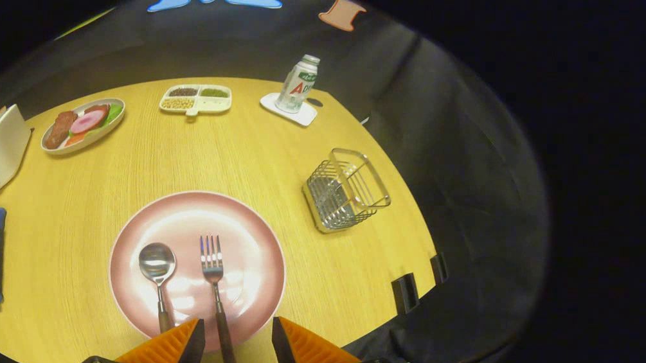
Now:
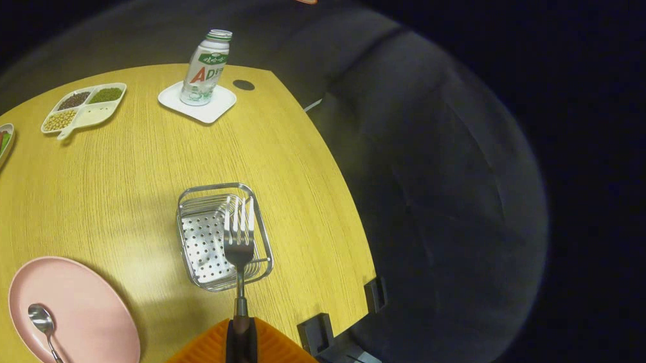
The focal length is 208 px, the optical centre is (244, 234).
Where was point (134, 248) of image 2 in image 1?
[272, 201]
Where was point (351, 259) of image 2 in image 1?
[418, 237]
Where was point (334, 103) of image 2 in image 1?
[379, 119]
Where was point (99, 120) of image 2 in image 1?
[219, 109]
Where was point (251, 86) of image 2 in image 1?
[320, 103]
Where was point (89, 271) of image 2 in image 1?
[235, 210]
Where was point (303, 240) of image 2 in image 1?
[385, 215]
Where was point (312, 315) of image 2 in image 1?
[400, 275]
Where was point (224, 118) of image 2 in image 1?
[313, 124]
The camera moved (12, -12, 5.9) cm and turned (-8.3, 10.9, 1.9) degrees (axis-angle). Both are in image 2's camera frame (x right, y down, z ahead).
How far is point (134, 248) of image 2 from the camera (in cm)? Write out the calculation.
Same point in image 1: (272, 201)
Lens distortion: too large to triangulate
Depth by eye ≈ 23.4 cm
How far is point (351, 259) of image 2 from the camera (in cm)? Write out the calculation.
Same point in image 1: (418, 237)
Lens distortion: too large to triangulate
Depth by eye ≈ 36.7 cm
